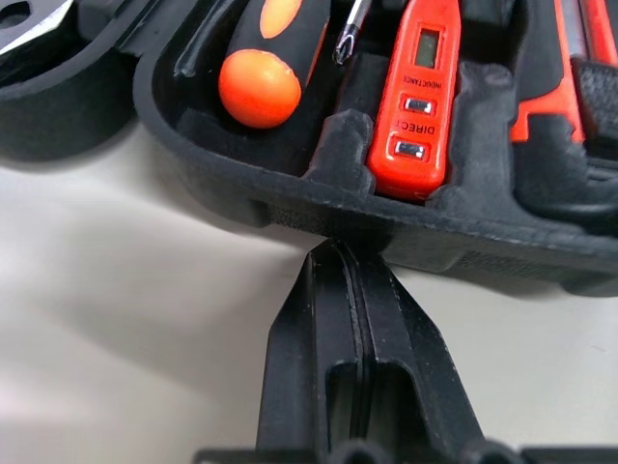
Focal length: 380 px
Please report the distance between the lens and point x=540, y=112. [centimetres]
10.3 cm

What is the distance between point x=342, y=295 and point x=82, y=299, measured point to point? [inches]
2.7 in

